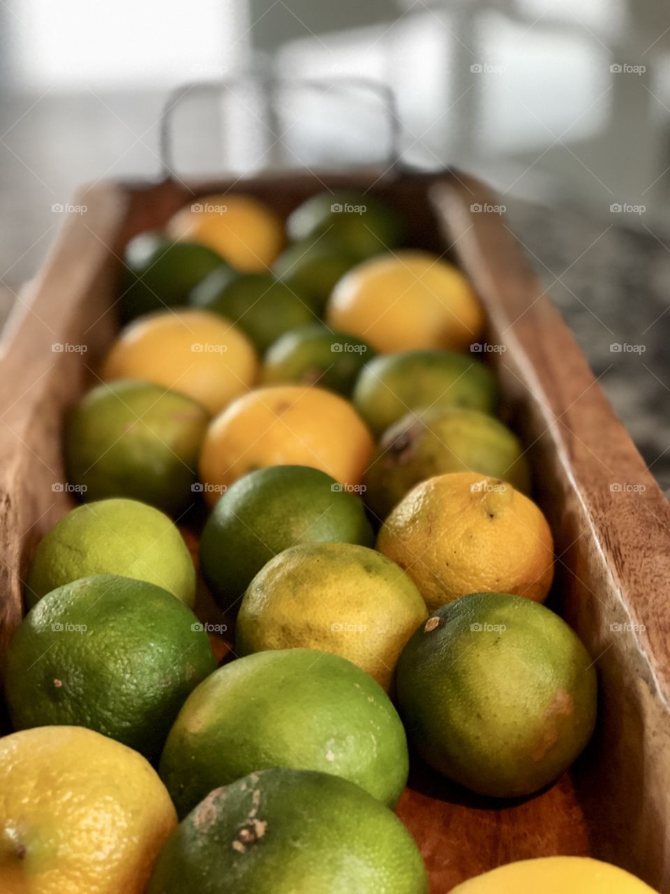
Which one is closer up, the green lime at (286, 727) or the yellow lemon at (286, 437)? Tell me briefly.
The green lime is nearer.

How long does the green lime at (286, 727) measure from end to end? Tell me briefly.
5.8 cm or so.

